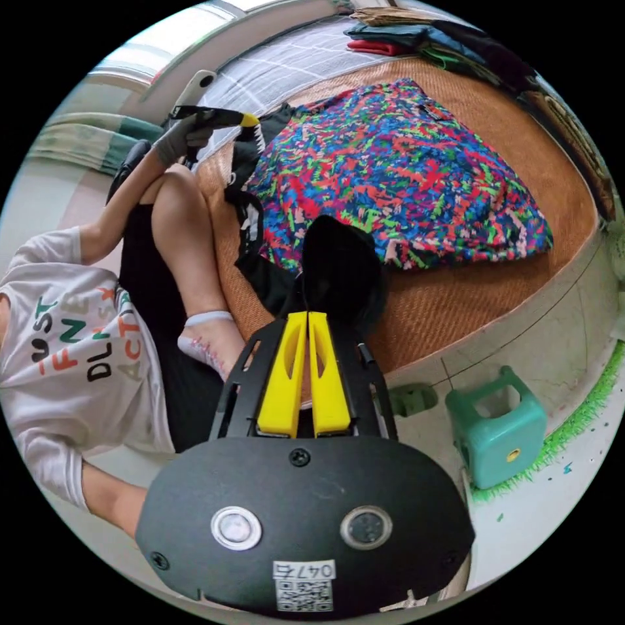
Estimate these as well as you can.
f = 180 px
Q1. distance camera the point at x=317, y=171
A1. 286mm.

Q2. Distance of the point at x=440, y=192 from the lens?
A2. 211mm.

Q3. What is the depth value of the point at x=455, y=369?
A3. 701mm.

Q4. What is the distance between the camera and the point at x=260, y=164?
A4. 347mm.

Q5. Is the point at x=444, y=250 nearer to the camera than the point at x=279, y=211, or the other way round?
A5. The point at x=444, y=250.

